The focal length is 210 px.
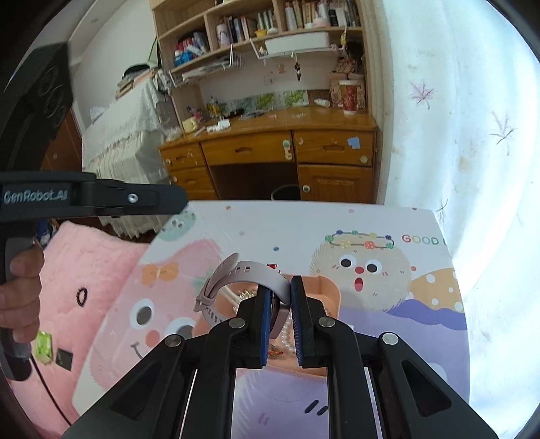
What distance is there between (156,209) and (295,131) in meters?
0.826

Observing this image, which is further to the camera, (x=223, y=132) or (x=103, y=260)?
(x=223, y=132)

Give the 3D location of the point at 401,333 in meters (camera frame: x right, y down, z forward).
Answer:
(0.169, 0.142, 0.229)

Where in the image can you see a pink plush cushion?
(98, 270)

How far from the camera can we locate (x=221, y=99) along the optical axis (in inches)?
54.01

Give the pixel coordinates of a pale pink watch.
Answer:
[243, 270]

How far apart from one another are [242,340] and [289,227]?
1.169 ft

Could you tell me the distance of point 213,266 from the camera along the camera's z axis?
381mm

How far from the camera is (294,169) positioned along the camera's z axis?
110.4cm

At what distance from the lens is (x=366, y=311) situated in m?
0.269

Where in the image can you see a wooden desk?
(270, 149)

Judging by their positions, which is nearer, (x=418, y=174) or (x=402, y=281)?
(x=402, y=281)

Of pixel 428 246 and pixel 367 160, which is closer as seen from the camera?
pixel 428 246

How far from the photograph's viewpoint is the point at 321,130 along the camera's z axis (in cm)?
77.4

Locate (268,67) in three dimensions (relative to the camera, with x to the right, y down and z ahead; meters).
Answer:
(-0.076, -1.116, 1.113)

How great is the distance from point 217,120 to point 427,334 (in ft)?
5.015

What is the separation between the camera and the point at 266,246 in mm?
399

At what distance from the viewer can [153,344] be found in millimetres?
271

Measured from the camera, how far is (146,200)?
104 millimetres

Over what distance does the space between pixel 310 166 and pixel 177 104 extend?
1.128m
